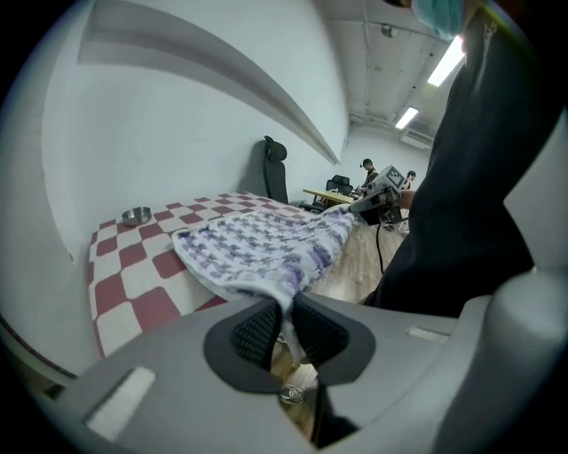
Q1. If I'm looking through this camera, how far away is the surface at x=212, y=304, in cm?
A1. 17.6 centimetres

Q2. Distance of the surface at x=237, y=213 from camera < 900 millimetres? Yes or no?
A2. Yes

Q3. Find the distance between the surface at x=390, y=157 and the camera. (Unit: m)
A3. 3.146 metres

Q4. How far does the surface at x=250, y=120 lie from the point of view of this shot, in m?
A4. 0.707 metres

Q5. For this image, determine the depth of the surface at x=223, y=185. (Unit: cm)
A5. 73.9 centimetres

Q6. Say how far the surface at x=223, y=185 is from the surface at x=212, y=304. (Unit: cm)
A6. 71.5 centimetres

